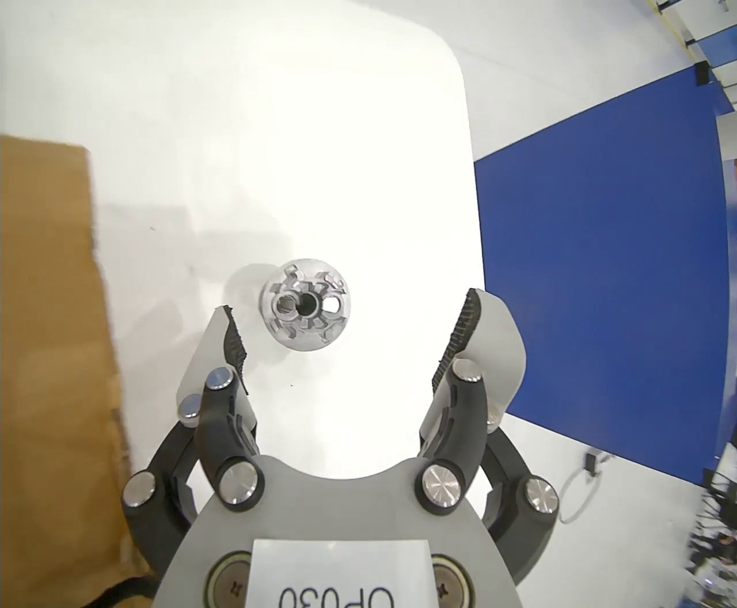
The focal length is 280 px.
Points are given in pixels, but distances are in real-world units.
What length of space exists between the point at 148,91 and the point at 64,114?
0.171 ft

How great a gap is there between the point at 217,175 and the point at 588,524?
3095mm

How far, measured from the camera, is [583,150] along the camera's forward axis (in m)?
0.443

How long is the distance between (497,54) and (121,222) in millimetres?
1886

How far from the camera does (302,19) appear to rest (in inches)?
8.60

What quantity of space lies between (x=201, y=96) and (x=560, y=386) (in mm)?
731

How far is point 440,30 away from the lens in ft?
3.720

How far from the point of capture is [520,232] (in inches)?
22.51

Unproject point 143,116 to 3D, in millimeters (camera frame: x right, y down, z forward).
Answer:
(-137, -120, 175)

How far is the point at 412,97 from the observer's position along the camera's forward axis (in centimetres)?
27.0

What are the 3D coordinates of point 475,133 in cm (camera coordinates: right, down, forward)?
(58.3, -75.9, 124.1)

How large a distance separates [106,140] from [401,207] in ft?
0.738

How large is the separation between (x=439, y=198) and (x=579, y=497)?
2605 mm

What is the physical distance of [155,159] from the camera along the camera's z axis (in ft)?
0.590

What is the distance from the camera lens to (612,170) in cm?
41.4

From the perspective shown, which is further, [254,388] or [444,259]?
[444,259]

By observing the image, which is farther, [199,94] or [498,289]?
[498,289]

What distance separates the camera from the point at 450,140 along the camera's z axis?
11.54 inches

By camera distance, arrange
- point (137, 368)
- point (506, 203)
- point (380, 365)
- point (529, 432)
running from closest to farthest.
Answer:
1. point (137, 368)
2. point (380, 365)
3. point (506, 203)
4. point (529, 432)

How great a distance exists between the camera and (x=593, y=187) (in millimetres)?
443

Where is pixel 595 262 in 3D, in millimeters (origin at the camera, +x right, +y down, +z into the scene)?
(440, -61, 464)

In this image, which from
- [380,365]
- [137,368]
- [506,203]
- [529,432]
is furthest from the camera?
[529,432]
